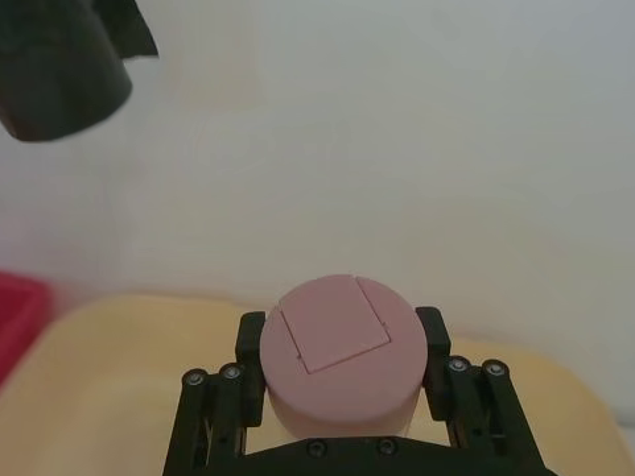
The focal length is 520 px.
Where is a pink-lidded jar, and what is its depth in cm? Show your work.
Position in the image: (345, 354)
Edge pixels: (260, 356), (425, 356)
Size in pixels = 425 − 260 = 165 px
Physical size ≈ 4.7 cm
Distance from the camera = focal length × physical size ÷ size in pixels = 520 × 4.7 ÷ 165 = 14.8 cm
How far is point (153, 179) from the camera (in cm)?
31.8
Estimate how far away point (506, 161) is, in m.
0.304
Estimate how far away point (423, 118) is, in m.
0.292
